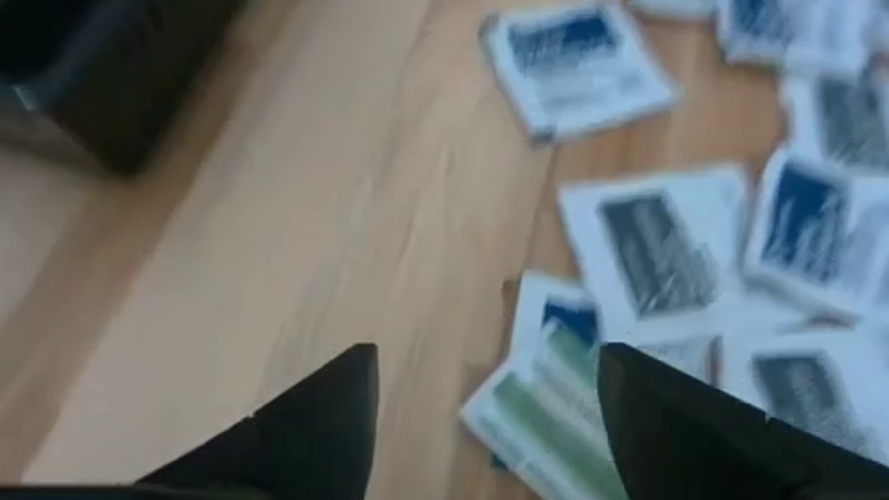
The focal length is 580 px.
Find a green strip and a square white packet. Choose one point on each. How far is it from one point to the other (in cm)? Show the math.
Green strip: pixel (592, 472), depth ~ 13.2 cm
Square white packet: pixel (796, 17), depth ~ 19.3 cm
Offset across the image ~ 15.6 cm
Depth offset = 19.3 - 13.2 = 6.1 cm
Straight-line distance = sqrt(offset across the image**2 + depth offset**2) = sqrt(15.6**2 + 6.1**2) = 16.8 cm
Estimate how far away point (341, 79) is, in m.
0.184
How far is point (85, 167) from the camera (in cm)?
16.4
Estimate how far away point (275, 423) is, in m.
0.072
